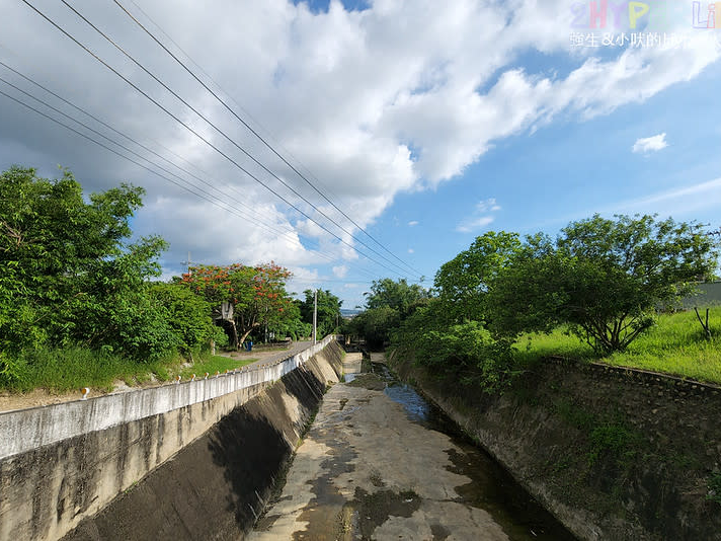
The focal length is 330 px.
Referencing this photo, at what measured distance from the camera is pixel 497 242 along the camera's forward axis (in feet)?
89.4

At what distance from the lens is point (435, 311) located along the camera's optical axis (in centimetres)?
3047

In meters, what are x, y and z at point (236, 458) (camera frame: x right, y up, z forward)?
(-4.76, -7.18, 12.40)

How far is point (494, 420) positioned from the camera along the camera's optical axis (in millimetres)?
18570

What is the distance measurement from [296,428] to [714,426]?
1808 cm

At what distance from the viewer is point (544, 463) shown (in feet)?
44.4

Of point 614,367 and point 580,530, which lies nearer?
point 580,530

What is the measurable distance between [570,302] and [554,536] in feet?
27.2

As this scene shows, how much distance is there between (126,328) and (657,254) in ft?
69.6

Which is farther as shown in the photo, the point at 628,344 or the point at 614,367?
the point at 628,344

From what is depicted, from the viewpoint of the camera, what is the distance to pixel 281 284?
40224 mm

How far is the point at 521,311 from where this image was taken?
15.2 m

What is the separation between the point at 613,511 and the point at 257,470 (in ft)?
39.3

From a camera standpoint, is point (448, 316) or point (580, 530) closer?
point (580, 530)

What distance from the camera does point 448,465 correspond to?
53.0 ft

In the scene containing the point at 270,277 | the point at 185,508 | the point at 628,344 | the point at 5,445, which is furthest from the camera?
the point at 270,277

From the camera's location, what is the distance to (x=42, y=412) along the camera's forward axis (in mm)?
5947

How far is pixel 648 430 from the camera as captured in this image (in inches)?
409

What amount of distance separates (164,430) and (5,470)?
4726 millimetres

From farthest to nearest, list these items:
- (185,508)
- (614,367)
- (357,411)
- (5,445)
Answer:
(357,411)
(614,367)
(185,508)
(5,445)

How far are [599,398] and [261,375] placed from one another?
16010mm

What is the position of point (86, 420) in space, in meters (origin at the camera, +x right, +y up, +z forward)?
(-5.96, -3.28, 6.96)

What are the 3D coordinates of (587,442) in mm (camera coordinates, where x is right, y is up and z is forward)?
(8158, -6203, 12133)
